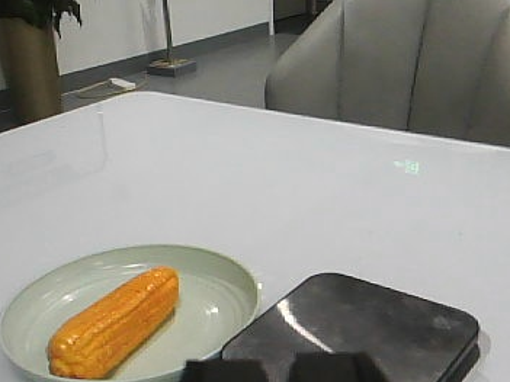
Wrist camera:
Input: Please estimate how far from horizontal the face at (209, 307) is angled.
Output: approx. 4°
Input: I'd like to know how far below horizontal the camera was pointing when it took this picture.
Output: approx. 23°
